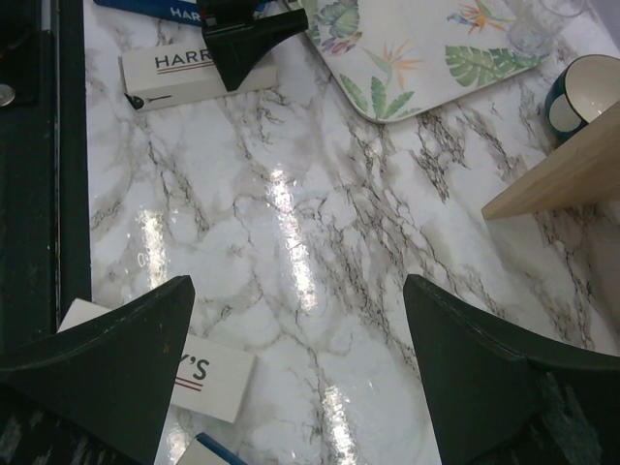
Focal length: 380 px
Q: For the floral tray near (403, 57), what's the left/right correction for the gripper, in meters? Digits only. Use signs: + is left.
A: -0.125
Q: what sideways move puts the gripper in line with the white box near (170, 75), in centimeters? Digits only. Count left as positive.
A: 14.6
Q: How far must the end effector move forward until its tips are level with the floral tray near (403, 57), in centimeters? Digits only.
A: 40.1
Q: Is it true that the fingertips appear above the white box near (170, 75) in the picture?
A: no
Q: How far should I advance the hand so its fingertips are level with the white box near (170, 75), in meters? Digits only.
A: 0.319
